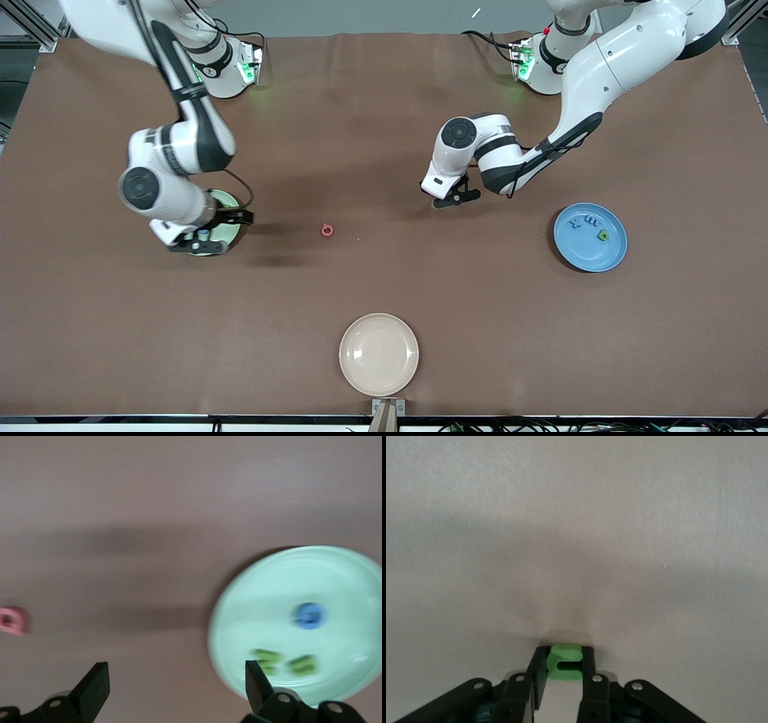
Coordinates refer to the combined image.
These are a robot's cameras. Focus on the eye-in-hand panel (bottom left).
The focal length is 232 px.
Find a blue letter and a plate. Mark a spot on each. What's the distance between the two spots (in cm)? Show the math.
Blue letter: pixel (310, 615), depth ≈ 26.3 cm
Plate: pixel (263, 615), depth ≈ 26.7 cm
Gap in the image plane ≈ 5.4 cm
Depth gap = 26.7 - 26.3 = 0.4 cm
Distance = √(gap in the image plane² + depth gap²) = √(5.4² + 0.4²) = 5.4 cm
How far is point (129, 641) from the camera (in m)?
0.284
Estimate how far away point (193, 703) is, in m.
0.308
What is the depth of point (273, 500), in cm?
23.4
